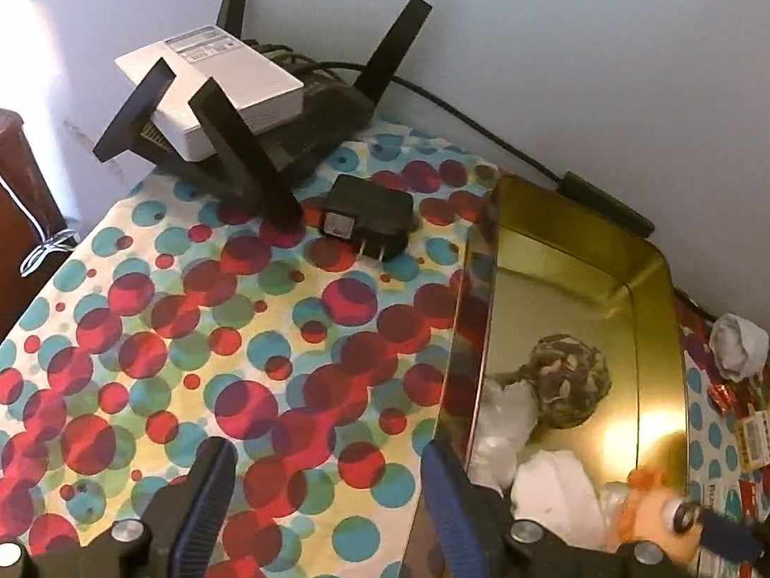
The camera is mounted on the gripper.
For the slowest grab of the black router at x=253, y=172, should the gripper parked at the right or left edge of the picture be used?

Right.

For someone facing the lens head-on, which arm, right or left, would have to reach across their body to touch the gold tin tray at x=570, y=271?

Right.

